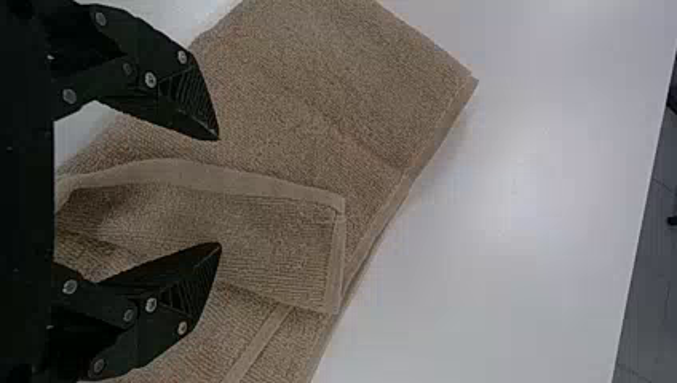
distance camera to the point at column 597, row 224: 307 millimeters
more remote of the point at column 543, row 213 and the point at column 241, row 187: the point at column 543, row 213
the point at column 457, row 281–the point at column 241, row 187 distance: 171 millimeters
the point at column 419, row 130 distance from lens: 265 millimeters
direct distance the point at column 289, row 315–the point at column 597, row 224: 279 millimeters
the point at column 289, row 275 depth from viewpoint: 219 millimeters
